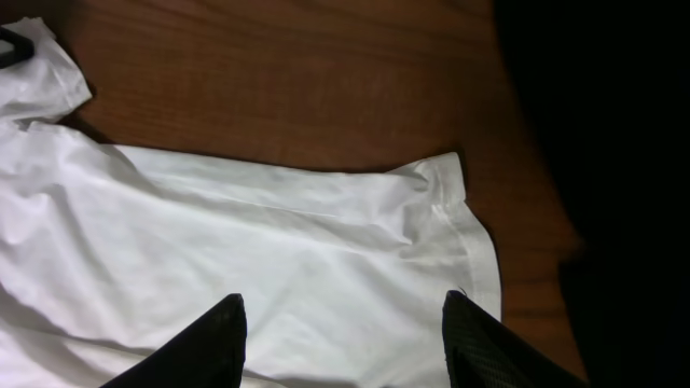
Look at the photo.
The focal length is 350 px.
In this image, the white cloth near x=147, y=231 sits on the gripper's left.
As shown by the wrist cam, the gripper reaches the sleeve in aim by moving up.
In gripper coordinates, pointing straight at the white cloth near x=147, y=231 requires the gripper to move down.
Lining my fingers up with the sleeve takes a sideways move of 0.273 m to the left.
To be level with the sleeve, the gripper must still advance 0.252 m.
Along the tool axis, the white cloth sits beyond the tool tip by 0.189 m.
